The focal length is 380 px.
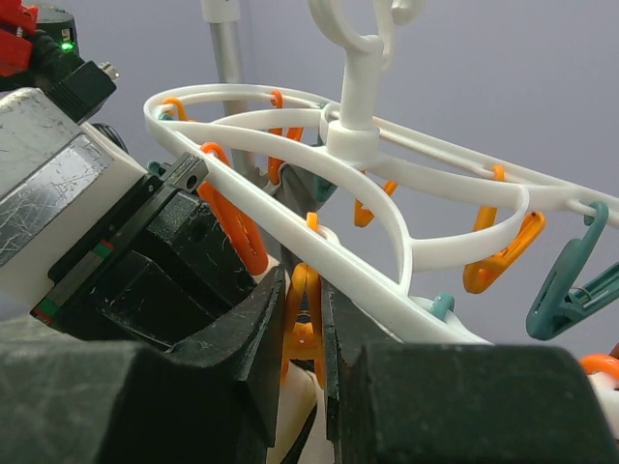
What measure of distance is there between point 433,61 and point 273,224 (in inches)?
16.01

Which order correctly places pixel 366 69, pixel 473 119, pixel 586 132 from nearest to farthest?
pixel 366 69 < pixel 586 132 < pixel 473 119

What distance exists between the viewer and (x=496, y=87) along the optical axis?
39.9 cm

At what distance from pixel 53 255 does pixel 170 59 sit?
680 millimetres

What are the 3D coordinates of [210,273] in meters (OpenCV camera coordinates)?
(-0.041, 0.016, 0.146)

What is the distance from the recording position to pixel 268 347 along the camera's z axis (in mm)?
91

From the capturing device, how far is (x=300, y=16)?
0.628m

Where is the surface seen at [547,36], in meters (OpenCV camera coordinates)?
(0.215, -0.181, 0.350)

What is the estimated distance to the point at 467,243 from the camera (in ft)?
0.424

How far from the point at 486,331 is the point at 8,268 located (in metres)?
0.552

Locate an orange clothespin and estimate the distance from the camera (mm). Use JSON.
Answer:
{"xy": [303, 324], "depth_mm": 139}

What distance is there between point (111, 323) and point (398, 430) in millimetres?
125

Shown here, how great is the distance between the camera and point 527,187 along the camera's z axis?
6.50 inches

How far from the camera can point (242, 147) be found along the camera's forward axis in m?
0.196

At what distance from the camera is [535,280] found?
457 mm

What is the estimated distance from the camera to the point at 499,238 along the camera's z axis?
0.455 ft

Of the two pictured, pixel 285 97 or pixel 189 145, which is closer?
pixel 189 145

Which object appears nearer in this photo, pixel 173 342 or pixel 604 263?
pixel 173 342
